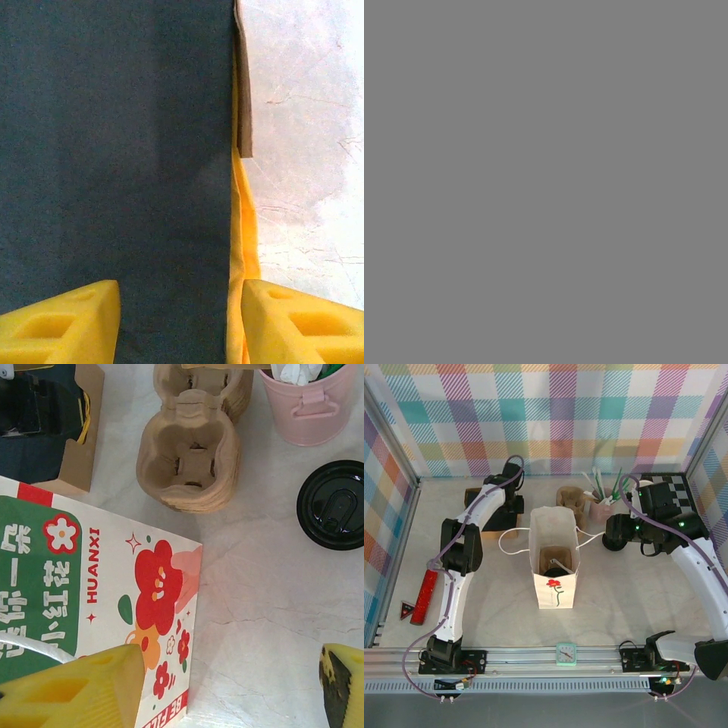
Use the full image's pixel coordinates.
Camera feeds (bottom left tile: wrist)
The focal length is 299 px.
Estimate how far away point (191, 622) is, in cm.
36.1
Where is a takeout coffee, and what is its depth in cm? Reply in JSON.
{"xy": [343, 503], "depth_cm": 31.3}
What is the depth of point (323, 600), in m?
0.331
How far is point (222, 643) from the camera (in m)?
0.357
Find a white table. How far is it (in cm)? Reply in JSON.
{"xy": [290, 615], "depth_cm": 33.9}
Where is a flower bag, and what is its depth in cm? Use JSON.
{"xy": [79, 584], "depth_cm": 18.7}
